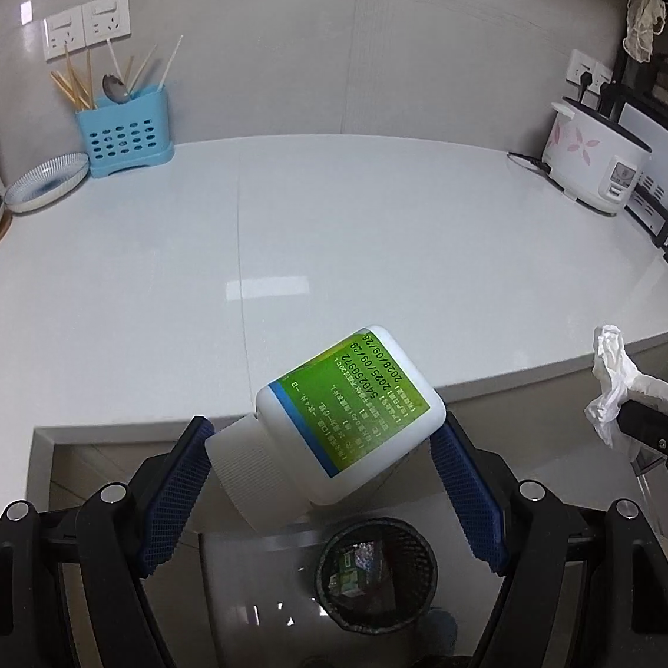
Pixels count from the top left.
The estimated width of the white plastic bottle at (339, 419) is 0.04 meters.
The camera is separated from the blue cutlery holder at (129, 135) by 0.48 meters.
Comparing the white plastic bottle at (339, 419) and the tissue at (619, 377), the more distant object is the tissue.
